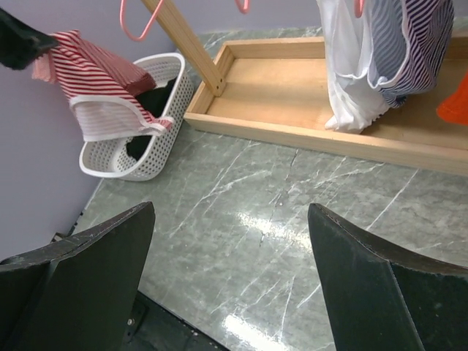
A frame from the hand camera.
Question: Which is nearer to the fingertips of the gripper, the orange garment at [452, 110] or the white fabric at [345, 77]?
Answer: the white fabric

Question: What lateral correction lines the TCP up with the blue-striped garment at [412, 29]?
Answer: right by 169 mm

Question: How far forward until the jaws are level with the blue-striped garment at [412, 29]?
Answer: 201 mm

